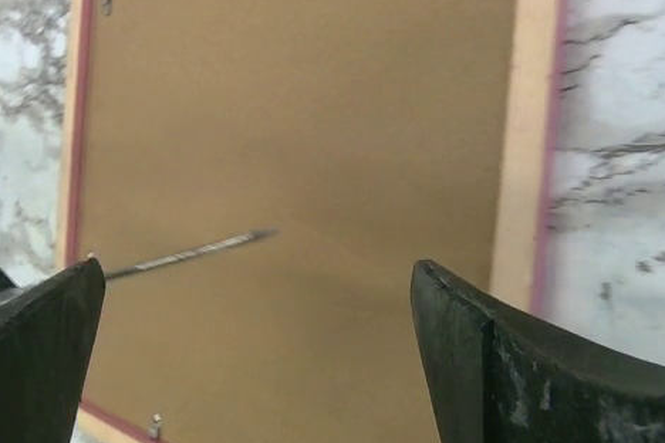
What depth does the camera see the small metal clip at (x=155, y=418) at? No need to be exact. 14 in
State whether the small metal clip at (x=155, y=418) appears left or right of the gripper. left
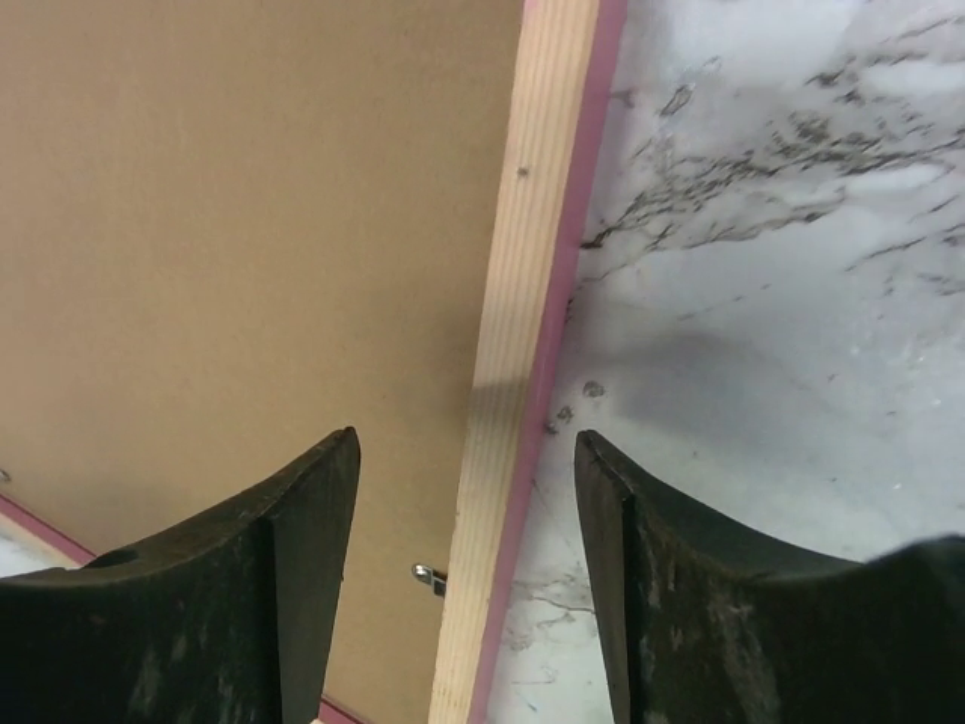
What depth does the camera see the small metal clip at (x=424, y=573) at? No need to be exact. 8 in
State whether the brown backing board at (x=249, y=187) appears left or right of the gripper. left
